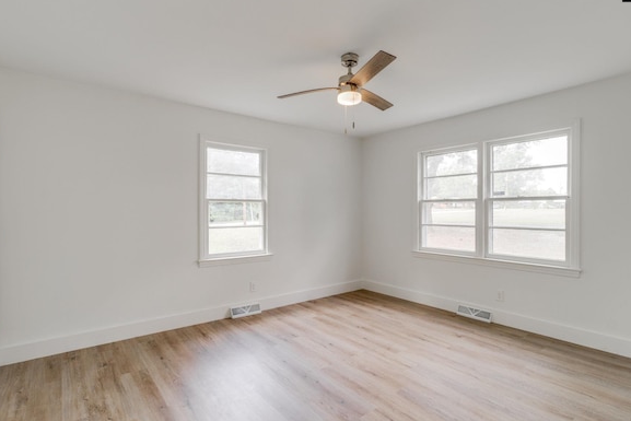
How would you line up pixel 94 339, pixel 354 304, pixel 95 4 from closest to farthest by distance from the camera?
1. pixel 95 4
2. pixel 94 339
3. pixel 354 304

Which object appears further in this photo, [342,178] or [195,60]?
[342,178]

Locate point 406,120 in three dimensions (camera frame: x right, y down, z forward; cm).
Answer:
(127, -126, 472)

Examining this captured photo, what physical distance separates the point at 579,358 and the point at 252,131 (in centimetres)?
433

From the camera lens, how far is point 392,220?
531 centimetres

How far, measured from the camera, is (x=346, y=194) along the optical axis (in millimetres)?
5614

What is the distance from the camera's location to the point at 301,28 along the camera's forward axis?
7.72 feet

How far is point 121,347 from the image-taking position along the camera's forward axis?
3.24m

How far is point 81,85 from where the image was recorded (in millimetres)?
3231

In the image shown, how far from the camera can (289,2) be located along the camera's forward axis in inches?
81.4

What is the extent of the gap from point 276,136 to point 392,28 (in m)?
2.60

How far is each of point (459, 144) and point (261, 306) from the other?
11.3ft

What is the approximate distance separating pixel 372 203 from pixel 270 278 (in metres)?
2.18

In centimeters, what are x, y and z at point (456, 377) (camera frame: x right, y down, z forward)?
(117, 139, 274)

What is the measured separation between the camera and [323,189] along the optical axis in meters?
5.28

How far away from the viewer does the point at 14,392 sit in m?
2.39

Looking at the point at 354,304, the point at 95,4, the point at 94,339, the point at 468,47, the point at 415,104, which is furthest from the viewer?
the point at 354,304

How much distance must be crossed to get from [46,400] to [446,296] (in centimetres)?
442

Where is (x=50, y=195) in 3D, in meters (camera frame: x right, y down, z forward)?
(-2.53, -0.14, 3.07)

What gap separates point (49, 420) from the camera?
81.8 inches

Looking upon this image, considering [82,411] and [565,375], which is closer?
[82,411]

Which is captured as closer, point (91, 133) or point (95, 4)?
point (95, 4)

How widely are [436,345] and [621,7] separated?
9.86 ft
